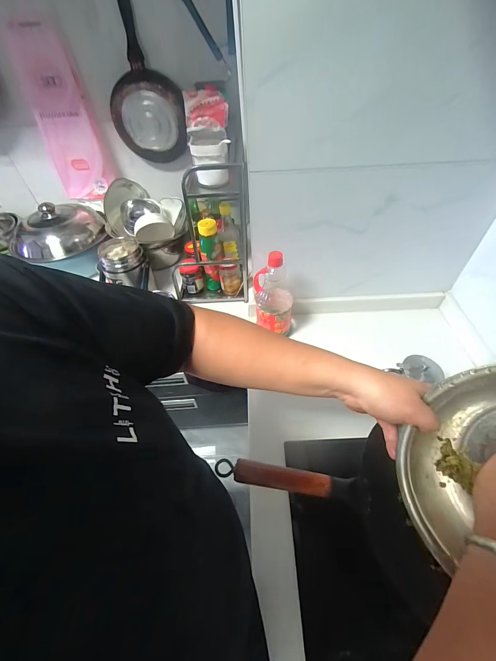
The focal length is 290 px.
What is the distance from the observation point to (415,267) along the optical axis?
2.558 ft

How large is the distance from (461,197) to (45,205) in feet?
4.14

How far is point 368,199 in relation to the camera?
646 millimetres

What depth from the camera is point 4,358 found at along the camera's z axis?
0.19 metres

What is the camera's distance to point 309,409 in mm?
704

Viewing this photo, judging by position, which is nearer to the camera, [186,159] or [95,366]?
[95,366]

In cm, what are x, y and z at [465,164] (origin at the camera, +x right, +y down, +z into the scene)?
(46.0, -35.0, 58.9)

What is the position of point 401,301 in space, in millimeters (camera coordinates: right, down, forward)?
(465, -87, 851)

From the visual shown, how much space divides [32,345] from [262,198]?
0.61m

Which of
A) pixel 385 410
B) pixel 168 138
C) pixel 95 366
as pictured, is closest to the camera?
pixel 95 366

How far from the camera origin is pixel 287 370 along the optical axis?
34.5cm

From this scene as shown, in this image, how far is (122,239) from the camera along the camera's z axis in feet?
3.10

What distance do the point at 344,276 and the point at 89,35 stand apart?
1120 mm

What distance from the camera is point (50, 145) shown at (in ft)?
3.40

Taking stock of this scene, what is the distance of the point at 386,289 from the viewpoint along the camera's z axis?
32.52 inches

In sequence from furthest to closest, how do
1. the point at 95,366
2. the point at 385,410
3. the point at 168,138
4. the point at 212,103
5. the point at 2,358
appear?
the point at 168,138 → the point at 212,103 → the point at 385,410 → the point at 95,366 → the point at 2,358

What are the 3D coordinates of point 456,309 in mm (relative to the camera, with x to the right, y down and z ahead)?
(620, -63, 837)

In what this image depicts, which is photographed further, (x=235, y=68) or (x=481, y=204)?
(x=235, y=68)

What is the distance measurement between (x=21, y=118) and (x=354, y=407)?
140.1cm

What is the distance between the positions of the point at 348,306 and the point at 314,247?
22.1 centimetres

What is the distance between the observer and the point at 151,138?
998 millimetres

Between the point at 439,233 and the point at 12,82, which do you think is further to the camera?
the point at 12,82

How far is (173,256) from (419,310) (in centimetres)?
87.1
